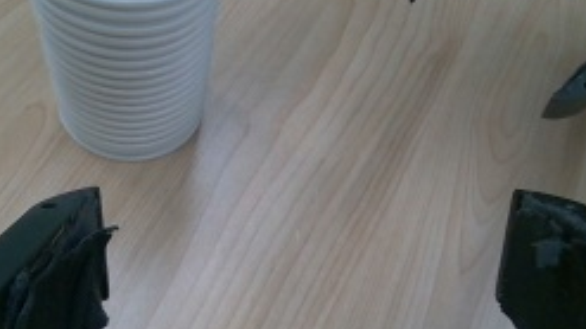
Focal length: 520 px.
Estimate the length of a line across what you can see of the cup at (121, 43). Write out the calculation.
True span ≈ 6.7 cm
Opposite edges: (41, 43), (212, 43)
Span in pixels = 212 - 41 = 171 px
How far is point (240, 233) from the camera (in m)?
0.24
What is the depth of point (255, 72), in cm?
28.7
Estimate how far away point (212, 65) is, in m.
0.28
